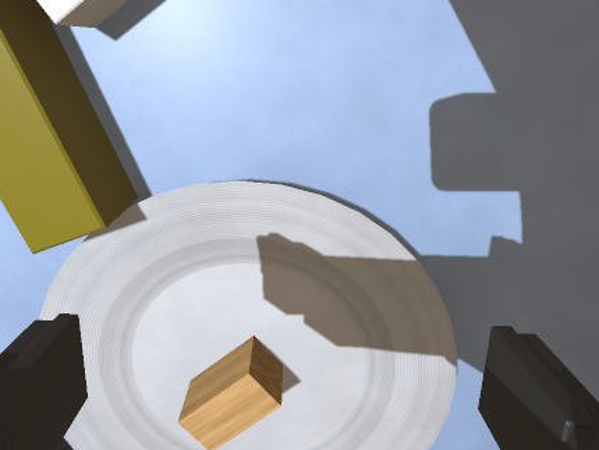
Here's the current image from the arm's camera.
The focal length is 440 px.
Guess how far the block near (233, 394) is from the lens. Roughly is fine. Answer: 26 cm
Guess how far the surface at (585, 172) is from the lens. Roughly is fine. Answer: 25 cm
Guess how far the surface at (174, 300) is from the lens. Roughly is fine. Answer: 28 cm
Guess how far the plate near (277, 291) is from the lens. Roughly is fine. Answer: 28 cm
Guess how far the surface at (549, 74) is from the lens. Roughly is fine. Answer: 23 cm
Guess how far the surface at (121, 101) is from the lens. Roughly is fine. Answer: 23 cm
